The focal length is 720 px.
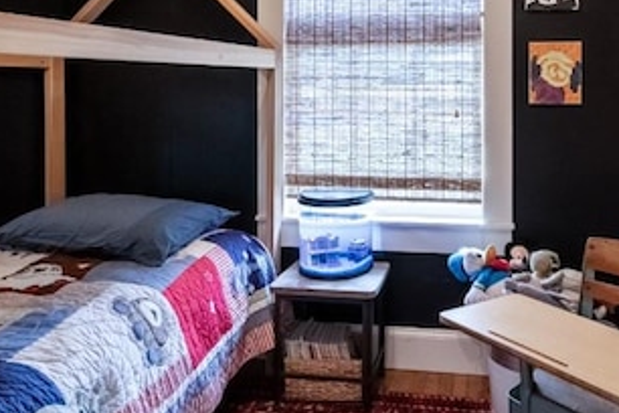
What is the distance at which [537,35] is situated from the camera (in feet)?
9.39

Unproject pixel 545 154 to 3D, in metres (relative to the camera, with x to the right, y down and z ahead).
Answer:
(0.96, -0.22, 2.95)

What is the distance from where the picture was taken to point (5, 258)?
2478 millimetres

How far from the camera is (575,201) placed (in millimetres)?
2953

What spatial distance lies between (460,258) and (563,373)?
108 cm

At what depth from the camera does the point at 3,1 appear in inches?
112

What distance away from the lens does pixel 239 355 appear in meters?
2.61

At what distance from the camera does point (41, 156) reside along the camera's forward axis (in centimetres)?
319

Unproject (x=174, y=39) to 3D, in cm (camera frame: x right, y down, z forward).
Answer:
(-39, -48, 202)

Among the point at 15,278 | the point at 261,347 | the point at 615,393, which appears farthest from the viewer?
the point at 261,347

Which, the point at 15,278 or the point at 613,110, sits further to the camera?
the point at 613,110

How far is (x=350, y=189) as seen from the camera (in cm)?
307

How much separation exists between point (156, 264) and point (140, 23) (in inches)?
52.8

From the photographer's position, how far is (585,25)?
111 inches

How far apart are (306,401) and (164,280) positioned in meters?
0.85

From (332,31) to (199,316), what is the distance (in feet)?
4.53

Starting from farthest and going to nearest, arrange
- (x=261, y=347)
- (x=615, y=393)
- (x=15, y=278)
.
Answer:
(x=261, y=347), (x=15, y=278), (x=615, y=393)

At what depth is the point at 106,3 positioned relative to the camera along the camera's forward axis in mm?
2975

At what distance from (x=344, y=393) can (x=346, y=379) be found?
53 mm

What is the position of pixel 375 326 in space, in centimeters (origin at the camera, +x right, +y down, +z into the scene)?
(26, 47, 296)

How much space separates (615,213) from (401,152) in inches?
34.8

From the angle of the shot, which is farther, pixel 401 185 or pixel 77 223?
pixel 401 185

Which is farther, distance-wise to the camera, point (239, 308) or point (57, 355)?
point (239, 308)
